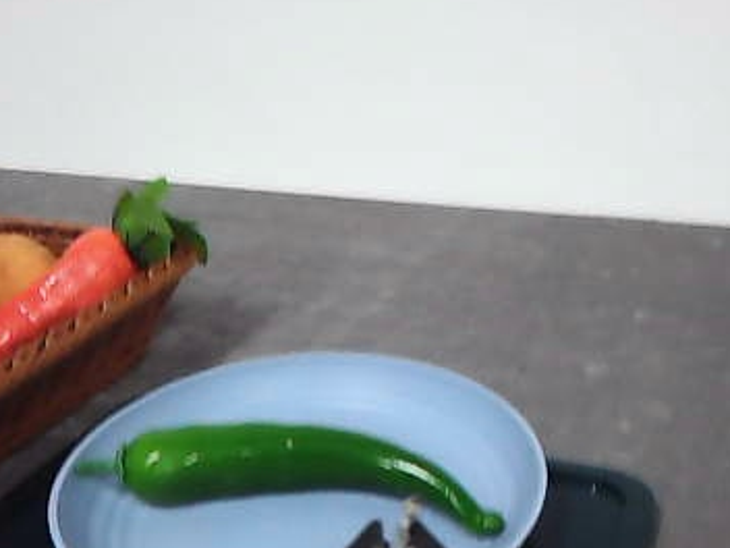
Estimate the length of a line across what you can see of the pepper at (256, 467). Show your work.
True span ≈ 14.7 cm
Endpoints: (116, 454), (461, 486)
Span in pixels = √((461 - 116)² + (486 - 454)²) = 346 px
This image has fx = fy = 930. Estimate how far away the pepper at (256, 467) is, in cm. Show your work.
Distance = focal length · true span / span in pixels = 930 · 14.7 / 346 = 39.5 cm
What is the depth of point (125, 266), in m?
0.510
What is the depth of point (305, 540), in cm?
38.6
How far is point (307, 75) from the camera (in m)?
0.800
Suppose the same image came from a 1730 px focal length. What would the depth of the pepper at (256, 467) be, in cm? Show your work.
Distance = focal length · true span / span in pixels = 1730 · 14.7 / 346 = 73.5 cm
